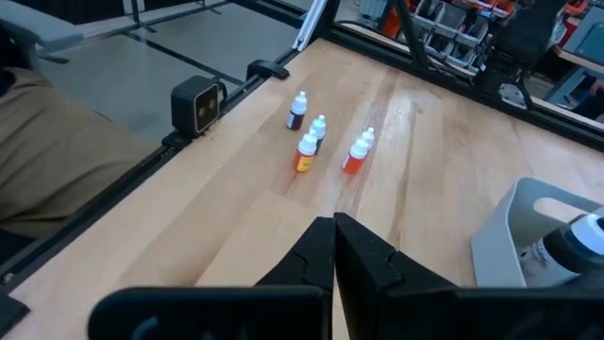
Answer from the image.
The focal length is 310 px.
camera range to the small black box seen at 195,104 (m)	0.294
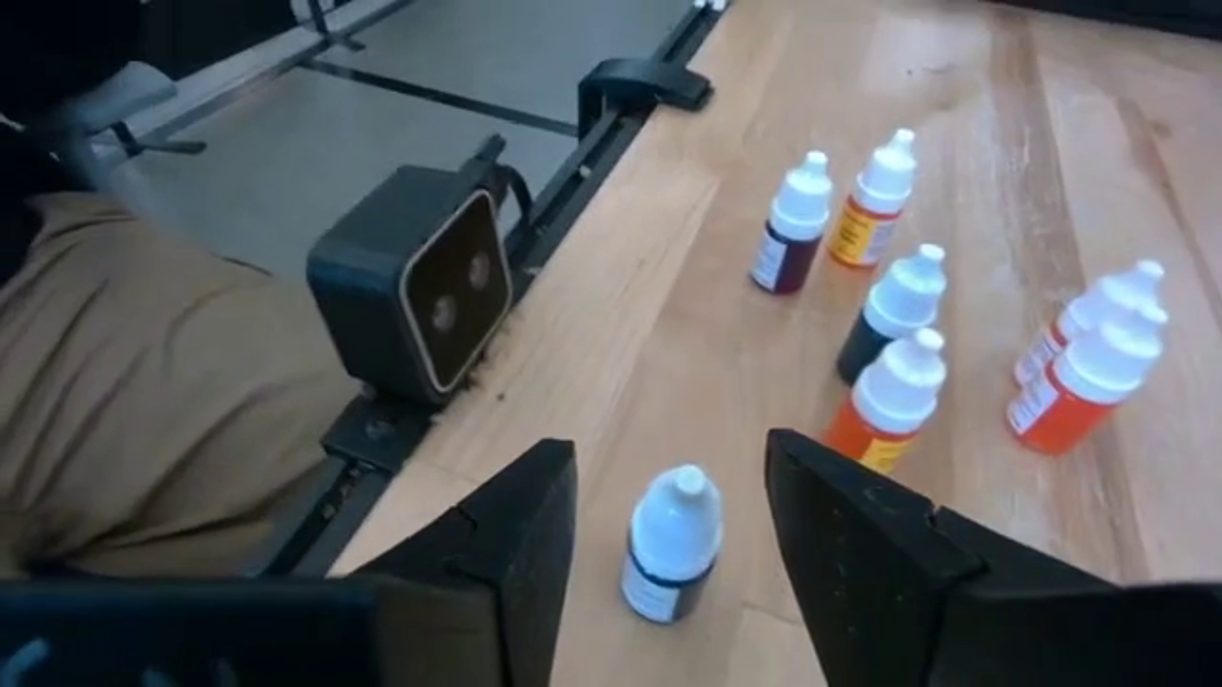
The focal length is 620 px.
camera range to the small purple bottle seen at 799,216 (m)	0.189
